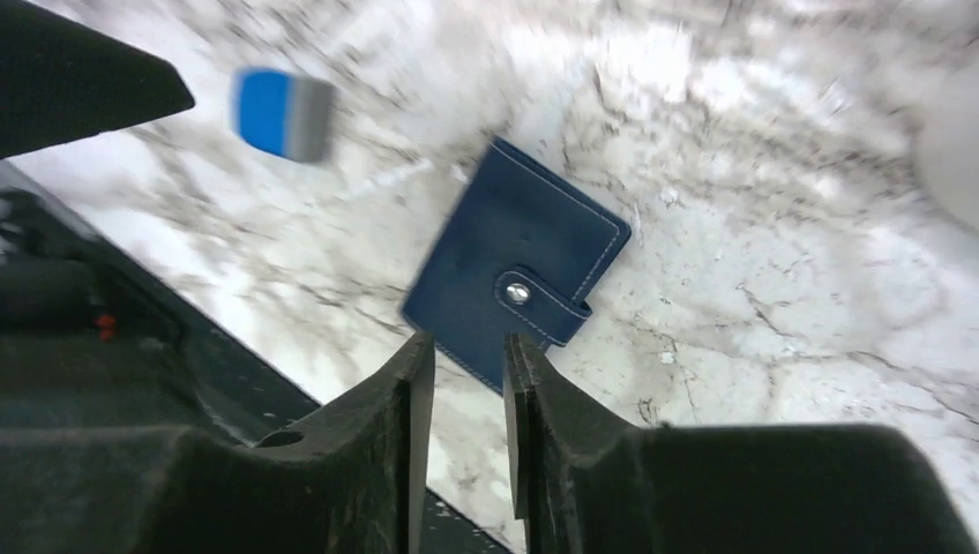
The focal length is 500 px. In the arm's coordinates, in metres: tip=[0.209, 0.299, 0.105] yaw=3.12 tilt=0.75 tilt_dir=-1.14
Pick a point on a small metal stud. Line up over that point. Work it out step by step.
Small metal stud: pixel (518, 293)
Spot straight below the gripper: (545, 285)
Gap right in the picture ~ -0.012 m
Gap up in the picture ~ -0.004 m
Picture right, in the arm's axes = (cos(yaw), sin(yaw)) = (cos(3.12), sin(3.12)) = (-1.000, 0.022)
Picture up, in the arm's axes = (-sin(yaw), cos(yaw)) = (-0.022, -1.000)
Move = gap right * picture right + gap up * picture up = -0.012 * (-1.000, 0.022) + (-0.004) * (-0.022, -1.000) = (0.012, 0.004) m
New position = tip + move = (0.209, 0.299) + (0.012, 0.004) = (0.221, 0.303) m
Distance to move = sqrt(0.012**2 + 0.004**2) = 0.013 m
Lined up to begin with (within 0.02 m)? 0.013 < 0.02, so yes
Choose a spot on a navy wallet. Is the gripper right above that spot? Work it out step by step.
Navy wallet: pixel (531, 241)
Spot straight below the gripper: (545, 285)
Gap right in the picture ~ -0.007 m
Gap up in the picture ~ 0.019 m
Picture right, in the arm's axes = (cos(yaw), sin(yaw)) = (cos(3.12), sin(3.12)) = (-1.000, 0.022)
Picture up, in the arm's axes = (-sin(yaw), cos(yaw)) = (-0.022, -1.000)
Move = gap right * picture right + gap up * picture up = -0.007 * (-1.000, 0.022) + 0.019 * (-0.022, -1.000) = (0.007, -0.019) m
New position = tip + move = (0.209, 0.299) + (0.007, -0.019) = (0.216, 0.280) m
Distance to move = sqrt(0.007**2 + (-0.019)**2) = 0.02025 m
Lined up (within 0.02 m)? 0.02025 >= 0.02, so no
